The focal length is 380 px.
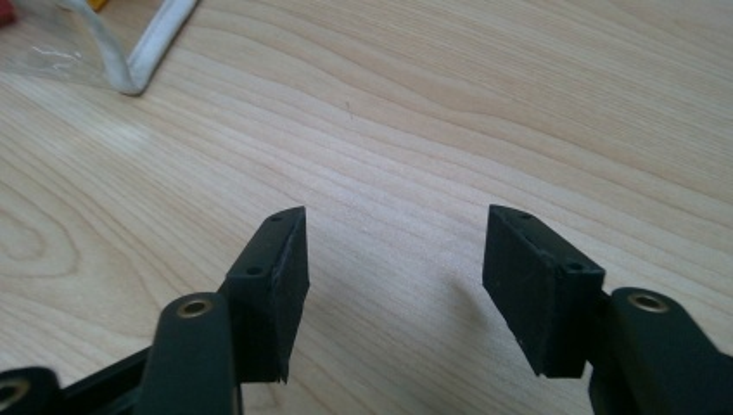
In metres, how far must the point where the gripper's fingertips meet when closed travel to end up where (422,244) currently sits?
0.015

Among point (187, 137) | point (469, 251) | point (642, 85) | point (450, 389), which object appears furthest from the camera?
point (642, 85)

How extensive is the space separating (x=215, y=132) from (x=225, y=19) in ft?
0.231

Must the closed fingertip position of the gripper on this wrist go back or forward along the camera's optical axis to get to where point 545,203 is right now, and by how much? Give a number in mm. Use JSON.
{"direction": "forward", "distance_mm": 19}

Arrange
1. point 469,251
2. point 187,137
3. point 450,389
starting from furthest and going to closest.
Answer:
point 187,137 > point 469,251 > point 450,389

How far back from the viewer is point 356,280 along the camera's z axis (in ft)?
0.382

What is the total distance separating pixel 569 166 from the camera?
140mm

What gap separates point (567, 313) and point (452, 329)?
47 mm

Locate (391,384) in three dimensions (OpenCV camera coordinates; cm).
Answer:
(0.7, 4.8, 10.2)

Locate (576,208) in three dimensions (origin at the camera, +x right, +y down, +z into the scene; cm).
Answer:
(7.4, 0.0, 13.1)

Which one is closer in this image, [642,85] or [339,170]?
[339,170]

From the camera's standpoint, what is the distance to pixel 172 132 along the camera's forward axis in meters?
0.144

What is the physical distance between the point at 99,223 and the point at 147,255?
2.2cm

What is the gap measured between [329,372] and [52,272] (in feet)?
0.300

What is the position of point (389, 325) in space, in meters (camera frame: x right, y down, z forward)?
(0.007, 0.034, 0.110)

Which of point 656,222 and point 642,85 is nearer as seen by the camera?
point 656,222

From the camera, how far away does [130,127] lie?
14.5 centimetres

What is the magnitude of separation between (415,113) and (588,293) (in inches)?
4.03

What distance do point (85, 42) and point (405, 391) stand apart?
7.77 inches

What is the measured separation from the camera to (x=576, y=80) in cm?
16.3

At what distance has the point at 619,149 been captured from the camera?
145 mm

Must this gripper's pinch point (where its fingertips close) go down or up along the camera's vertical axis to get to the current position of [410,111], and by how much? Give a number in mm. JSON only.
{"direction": "up", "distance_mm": 47}

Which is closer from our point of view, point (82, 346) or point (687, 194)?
point (82, 346)

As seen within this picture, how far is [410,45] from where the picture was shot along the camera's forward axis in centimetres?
17.1

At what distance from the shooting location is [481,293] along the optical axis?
115 mm

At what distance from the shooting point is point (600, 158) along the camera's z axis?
142 mm

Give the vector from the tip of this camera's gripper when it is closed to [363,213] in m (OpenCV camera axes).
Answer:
(-0.009, -0.007, 0.016)
